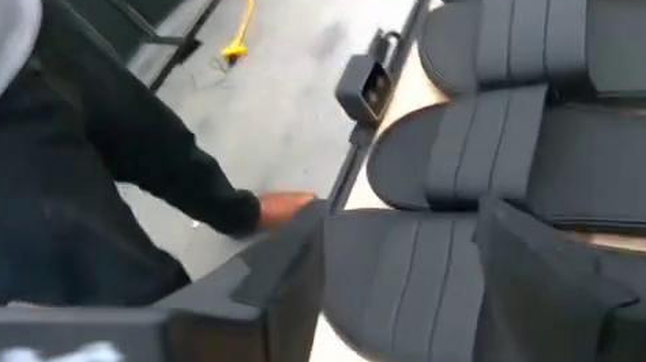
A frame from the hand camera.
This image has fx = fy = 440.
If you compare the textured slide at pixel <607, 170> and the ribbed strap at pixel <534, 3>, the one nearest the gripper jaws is the textured slide.
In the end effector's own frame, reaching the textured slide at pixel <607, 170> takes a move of 14.6 cm right, 5.9 cm down and 15.7 cm forward.
